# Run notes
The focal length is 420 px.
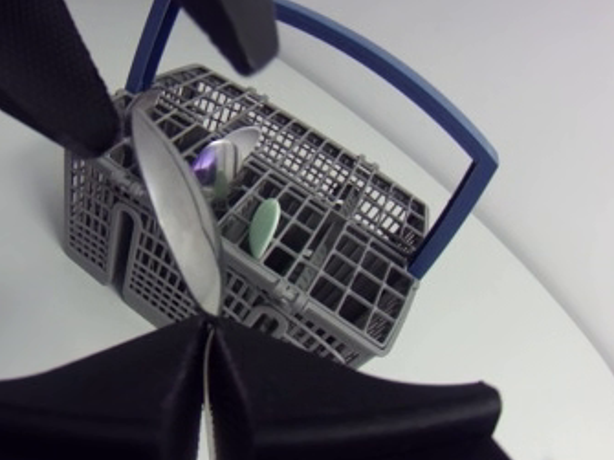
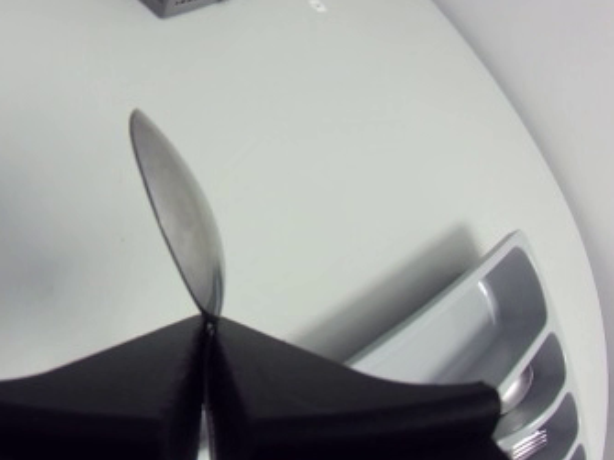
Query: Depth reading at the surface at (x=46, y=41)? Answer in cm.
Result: It's about 24.0 cm away.
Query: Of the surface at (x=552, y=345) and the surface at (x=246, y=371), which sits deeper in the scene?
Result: I think the surface at (x=552, y=345).
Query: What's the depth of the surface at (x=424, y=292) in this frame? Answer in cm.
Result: Looks like 33.0 cm.
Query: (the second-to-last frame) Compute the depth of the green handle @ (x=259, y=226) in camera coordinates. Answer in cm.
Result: 19.3 cm.
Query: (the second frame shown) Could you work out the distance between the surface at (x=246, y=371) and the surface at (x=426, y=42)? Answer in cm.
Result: Approximately 52.0 cm.
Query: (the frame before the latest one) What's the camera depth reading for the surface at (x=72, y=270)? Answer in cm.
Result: I'd estimate 27.5 cm.
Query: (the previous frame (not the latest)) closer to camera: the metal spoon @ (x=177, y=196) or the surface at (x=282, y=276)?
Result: The metal spoon @ (x=177, y=196) sits closer.
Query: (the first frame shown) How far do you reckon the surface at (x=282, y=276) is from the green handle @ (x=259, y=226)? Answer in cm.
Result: 3.1 cm or so.
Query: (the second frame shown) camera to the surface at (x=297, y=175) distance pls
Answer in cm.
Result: 30.5 cm, roughly.
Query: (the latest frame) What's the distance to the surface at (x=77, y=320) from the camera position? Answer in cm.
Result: It's 19.9 cm away.
